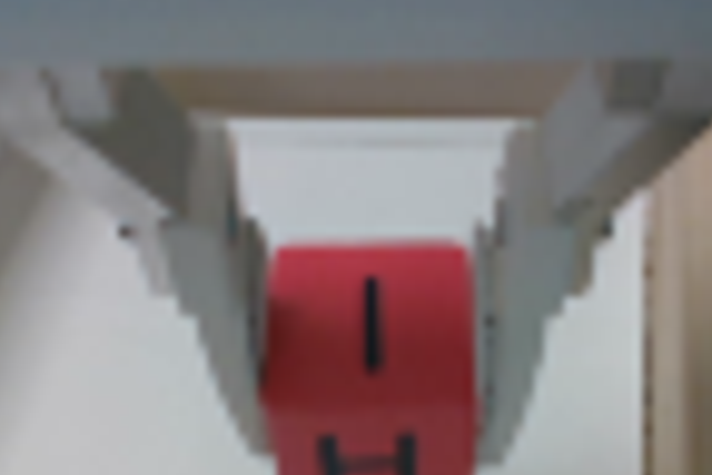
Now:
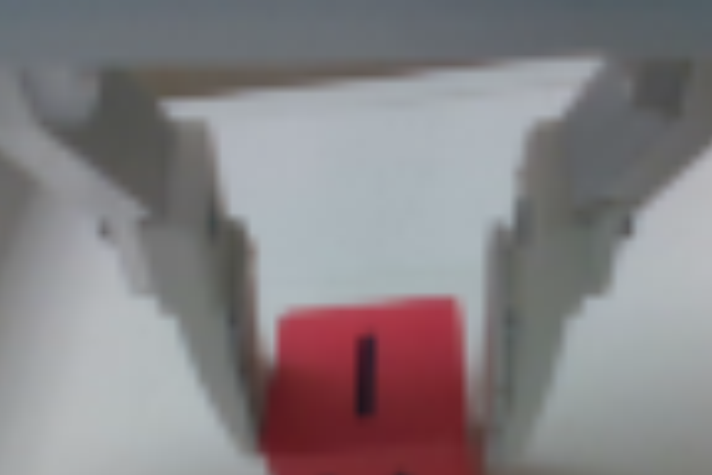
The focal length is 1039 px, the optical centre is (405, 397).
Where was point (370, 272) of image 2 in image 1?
hidden
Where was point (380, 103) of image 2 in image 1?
[351, 147]
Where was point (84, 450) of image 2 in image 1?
[55, 440]
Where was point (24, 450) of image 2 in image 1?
[7, 433]
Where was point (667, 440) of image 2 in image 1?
out of view
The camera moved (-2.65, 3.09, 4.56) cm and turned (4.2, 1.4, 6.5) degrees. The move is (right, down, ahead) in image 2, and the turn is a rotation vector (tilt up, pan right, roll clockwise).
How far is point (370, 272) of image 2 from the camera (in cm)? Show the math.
Same point in image 1: hidden, so can't triangulate
Depth by eye ~ 25.4 cm
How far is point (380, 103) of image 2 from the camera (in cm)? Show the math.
Same point in image 1: (351, 147)
Lens distortion: small
Without the rotation = (351, 147) rotated by (-4.2, -1.4, -6.5) degrees = (303, 235)
Disparity in y = 235 - 103 = 132 px
Pixels from centre = 235 - 397 = -162 px
Depth = (focal length * move down - pixels from centre * move ahead) / disparity = (1039 * 3.09 - (-162) * 4.56) / 132 = (3210.51 - (-738.72)) / 132 = 3949.23 / 132 = 29.9 cm
